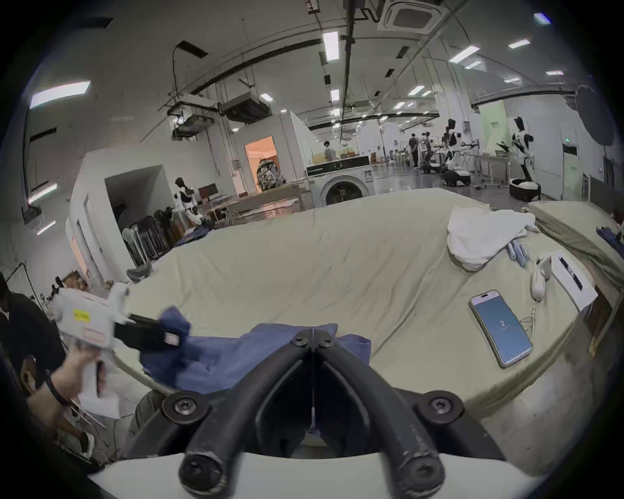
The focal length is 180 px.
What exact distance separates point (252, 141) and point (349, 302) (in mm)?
7123

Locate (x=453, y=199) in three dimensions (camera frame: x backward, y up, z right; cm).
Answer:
(-73.9, 25.5, 72.0)

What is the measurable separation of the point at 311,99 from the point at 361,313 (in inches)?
356.15

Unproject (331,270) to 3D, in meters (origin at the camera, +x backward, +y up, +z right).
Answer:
(-0.480, -0.053, 0.050)

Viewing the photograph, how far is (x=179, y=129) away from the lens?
393.8 cm

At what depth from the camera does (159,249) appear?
3948 millimetres

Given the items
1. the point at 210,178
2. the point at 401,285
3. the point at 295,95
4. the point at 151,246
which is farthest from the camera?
the point at 295,95

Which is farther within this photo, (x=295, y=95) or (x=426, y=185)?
(x=295, y=95)

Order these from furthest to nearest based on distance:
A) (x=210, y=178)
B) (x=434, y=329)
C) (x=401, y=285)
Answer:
(x=210, y=178), (x=401, y=285), (x=434, y=329)

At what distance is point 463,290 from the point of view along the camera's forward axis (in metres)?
0.28

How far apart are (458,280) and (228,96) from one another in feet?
25.24

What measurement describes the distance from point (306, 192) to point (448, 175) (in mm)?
3526

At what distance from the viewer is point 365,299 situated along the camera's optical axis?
357 millimetres

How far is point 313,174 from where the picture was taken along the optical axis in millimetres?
1571

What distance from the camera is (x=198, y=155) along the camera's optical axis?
498.3 cm

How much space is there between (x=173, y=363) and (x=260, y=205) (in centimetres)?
151.1

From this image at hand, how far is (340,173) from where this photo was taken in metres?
1.53

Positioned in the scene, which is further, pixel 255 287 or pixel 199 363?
pixel 255 287

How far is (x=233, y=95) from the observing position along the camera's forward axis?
4772mm

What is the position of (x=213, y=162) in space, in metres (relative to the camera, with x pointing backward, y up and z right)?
(-5.513, 3.091, -3.513)

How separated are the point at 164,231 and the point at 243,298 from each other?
17.196 feet

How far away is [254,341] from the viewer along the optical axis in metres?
0.29

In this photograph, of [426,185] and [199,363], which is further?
[426,185]
